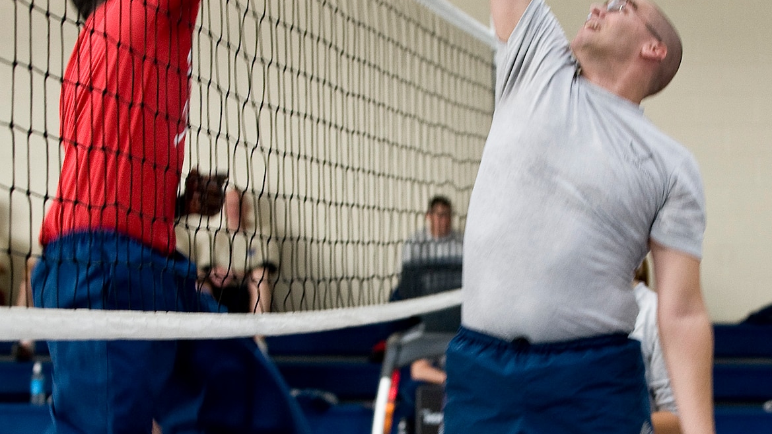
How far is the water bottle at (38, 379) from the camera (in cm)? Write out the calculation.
Edge pixels: (37, 359), (39, 405)
Physical span ≈ 29.9 cm
Apparent span = √((39 − 37)² + (405 − 359)²) = 46 px
Focal length ≈ 1380 px
Depth = focal length × physical span / apparent span = 1380 × 29.9 / 46 = 897.0 cm
